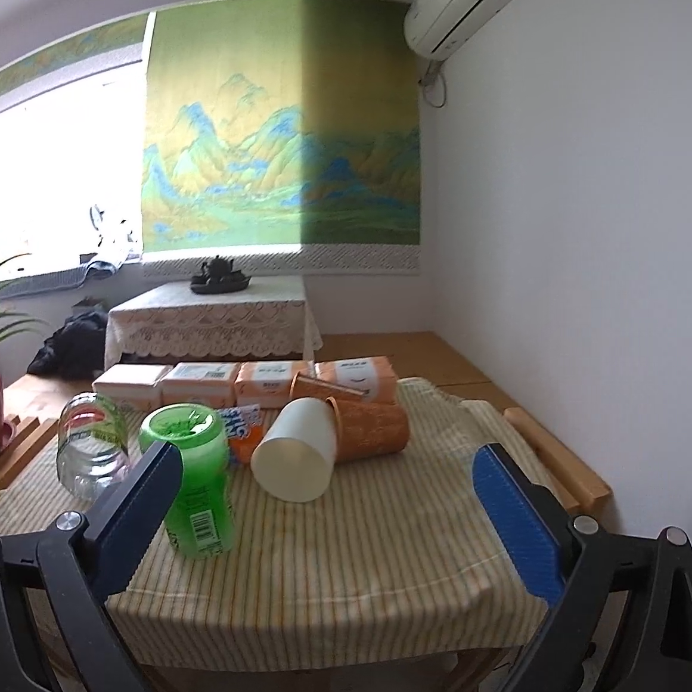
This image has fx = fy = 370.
Suppose a depth sensor read the orange paper cup seen at (369, 428) as exactly as far away as the green plastic bottle seen at (199, 528), and the reading for the green plastic bottle seen at (199, 528) was accurate. Was the reading for the orange paper cup seen at (369, 428) too low or too high?
a. too low b. too high
Answer: a.
Would the green plastic bottle seen at (199, 528) survive a crop that discards the left half of the image?
a. yes b. no
Answer: b.
Turn the photo upside down with a half-turn. Is the orange paper cup seen at (369, 428) then to the right or left of the green plastic bottle seen at (199, 528)?
a. left b. right
Answer: a.
